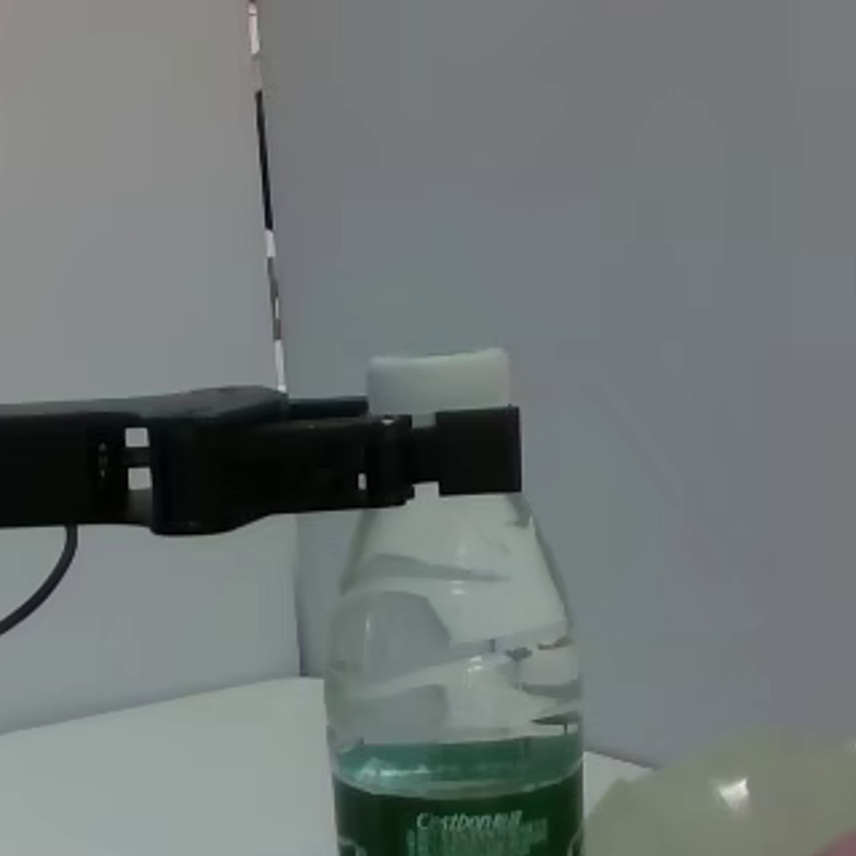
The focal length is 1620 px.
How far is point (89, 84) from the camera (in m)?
0.791
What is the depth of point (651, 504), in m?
0.643
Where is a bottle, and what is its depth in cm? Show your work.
Position in the image: (456, 726)
Opposite edges: (339, 814), (582, 804)
Apparent size = sqrt((582 - 339)**2 + (814 - 804)**2) = 243 px
Real size ~ 5.5 cm
Depth = focal length * real size / apparent size = 1620 * 5.5 / 243 = 36.7 cm
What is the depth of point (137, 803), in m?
0.676
